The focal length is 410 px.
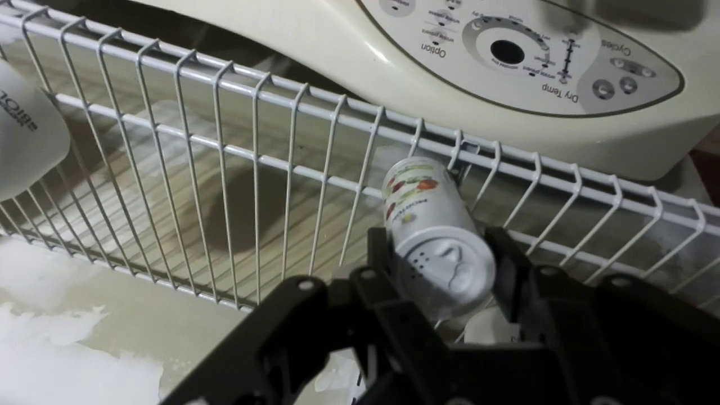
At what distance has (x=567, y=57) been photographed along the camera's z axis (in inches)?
15.96

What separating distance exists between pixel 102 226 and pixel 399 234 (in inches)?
19.90

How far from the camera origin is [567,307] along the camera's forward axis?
100 millimetres

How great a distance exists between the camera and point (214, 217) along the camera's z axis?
556mm

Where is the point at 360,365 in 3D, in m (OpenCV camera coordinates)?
(-0.001, 0.049, 0.124)

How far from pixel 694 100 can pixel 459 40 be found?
24.1 centimetres

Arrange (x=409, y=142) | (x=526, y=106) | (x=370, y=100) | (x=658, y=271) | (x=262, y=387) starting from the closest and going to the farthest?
(x=262, y=387) < (x=409, y=142) < (x=658, y=271) < (x=526, y=106) < (x=370, y=100)

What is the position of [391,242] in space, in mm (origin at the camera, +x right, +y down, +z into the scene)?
(11, 15, 161)

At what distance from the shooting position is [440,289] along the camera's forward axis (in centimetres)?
15.4

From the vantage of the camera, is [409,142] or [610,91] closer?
[409,142]

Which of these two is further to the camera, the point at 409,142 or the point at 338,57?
the point at 338,57

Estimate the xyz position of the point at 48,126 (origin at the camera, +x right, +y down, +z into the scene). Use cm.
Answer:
(-21.5, -5.3, 28.2)

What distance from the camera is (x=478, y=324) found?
0.33 m

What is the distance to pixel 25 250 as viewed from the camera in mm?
489

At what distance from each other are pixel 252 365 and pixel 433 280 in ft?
0.27

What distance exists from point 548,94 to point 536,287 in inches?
12.92

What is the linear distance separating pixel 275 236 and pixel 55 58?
0.33 m

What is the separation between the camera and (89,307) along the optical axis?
1.515 ft

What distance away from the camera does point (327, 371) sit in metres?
0.47

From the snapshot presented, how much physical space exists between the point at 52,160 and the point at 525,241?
344 mm

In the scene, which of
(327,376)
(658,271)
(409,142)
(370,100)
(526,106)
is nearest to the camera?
(409,142)

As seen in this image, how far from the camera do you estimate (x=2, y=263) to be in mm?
475
